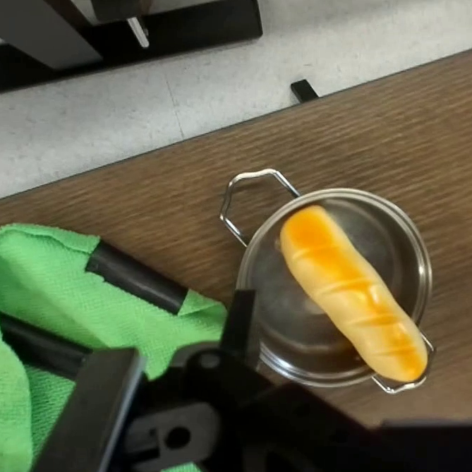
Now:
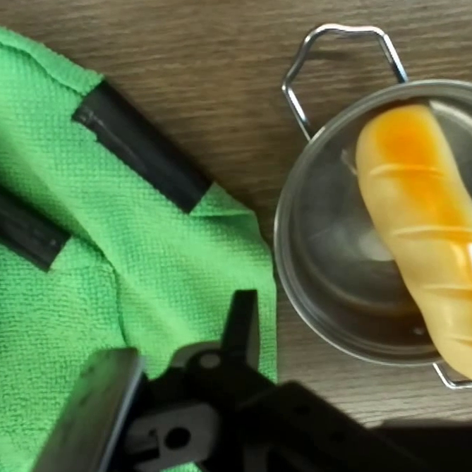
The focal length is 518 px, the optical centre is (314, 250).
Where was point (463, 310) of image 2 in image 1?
[375, 332]
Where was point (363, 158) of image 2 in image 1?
[286, 248]
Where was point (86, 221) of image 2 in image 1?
[105, 338]
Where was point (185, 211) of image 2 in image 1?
[174, 313]
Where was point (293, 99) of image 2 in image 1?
[228, 223]
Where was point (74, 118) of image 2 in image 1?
[86, 270]
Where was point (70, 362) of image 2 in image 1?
hidden
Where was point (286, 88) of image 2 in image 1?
[222, 217]
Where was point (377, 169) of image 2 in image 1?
[297, 254]
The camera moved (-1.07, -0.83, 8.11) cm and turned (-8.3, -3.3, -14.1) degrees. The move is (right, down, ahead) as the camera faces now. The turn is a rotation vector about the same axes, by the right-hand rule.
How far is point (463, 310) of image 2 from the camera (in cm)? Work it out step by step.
Match in image 1: (375, 332)
Lens distortion: small
Corrected for the turn = (375, 332) rotated by (8.3, 3.3, 14.1) degrees = (392, 273)
Shift in x = 392 - 463 = -71 px
Pixels from centre = 392 - 314 = 78 px
Depth = (focal length * move right - pixels from centre * move ahead) / shift = (518 * (-1.07) - 78 * 8.11) / (-71) = (-554.26 - 632.58) / (-71) = -1186.84 / (-71) = 16.7 cm
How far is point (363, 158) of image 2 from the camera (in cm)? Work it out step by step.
Match in image 1: (286, 248)
Lens distortion: small
Corrected for the turn = (286, 248) rotated by (8.3, 3.3, 14.1) degrees = (326, 170)
Shift in x = 326 - 363 = -37 px
Pixels from centre = 326 - 314 = 12 px
Depth = (focal length * move right - pixels from centre * move ahead) / shift = (518 * (-1.07) - 12 * 8.11) / (-37) = (-554.26 - 97.32) / (-37) = -651.58 / (-37) = 17.6 cm
